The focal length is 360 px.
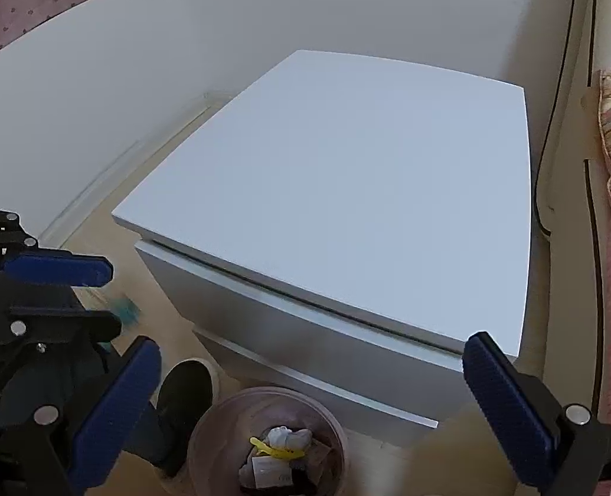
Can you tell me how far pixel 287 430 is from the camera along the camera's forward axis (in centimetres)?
56.1

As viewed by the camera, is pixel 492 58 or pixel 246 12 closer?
pixel 492 58

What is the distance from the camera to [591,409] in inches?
11.04

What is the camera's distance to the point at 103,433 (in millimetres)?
69

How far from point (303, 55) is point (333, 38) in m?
0.611

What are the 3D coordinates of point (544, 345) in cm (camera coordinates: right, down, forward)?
(50.7, 21.2, 63.2)

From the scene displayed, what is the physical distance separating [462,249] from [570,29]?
0.839 m

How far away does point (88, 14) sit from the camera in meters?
0.813

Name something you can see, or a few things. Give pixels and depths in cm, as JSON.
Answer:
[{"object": "bin", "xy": [204, 445], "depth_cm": 44.3}, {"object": "clip", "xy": [127, 309], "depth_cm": 83.7}]

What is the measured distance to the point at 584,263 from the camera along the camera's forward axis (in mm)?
444

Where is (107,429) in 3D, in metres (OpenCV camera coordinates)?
(-0.048, 0.045, 0.072)

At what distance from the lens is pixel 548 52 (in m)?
0.702

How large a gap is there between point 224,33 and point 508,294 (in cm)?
129.3

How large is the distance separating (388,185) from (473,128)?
13.7cm

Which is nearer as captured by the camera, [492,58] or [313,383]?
[313,383]

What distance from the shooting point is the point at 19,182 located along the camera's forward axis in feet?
2.703

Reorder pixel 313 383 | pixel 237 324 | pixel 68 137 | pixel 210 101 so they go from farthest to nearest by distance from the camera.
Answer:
pixel 210 101 > pixel 68 137 > pixel 313 383 > pixel 237 324

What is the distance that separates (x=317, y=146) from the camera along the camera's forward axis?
336mm
